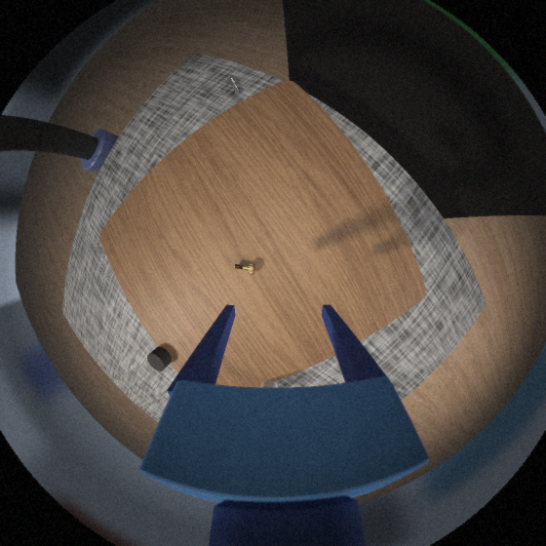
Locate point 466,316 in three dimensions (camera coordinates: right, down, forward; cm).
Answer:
(33.7, 7.5, 21.5)

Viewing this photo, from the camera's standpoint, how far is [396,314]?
0.750 ft

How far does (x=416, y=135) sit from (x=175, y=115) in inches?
21.89

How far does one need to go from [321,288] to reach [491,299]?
1725 mm

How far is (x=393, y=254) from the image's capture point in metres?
0.216

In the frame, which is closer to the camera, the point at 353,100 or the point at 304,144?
the point at 304,144

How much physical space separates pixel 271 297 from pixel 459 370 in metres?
1.847

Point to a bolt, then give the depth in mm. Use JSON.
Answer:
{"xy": [247, 267], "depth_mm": 228}

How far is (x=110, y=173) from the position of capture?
0.768 ft

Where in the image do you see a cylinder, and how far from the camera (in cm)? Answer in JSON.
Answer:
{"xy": [159, 359], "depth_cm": 25.6}

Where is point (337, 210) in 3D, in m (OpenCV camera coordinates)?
(0.076, -0.074, 0.214)

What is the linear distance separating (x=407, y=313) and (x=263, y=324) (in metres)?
0.203

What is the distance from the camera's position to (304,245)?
226 millimetres

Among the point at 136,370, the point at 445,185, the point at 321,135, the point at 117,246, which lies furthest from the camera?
the point at 445,185

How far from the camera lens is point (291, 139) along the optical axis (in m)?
0.203

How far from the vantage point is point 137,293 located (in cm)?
26.5

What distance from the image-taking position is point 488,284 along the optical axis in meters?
0.792

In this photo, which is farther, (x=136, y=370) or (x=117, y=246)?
(x=136, y=370)

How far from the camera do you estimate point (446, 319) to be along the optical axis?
221mm
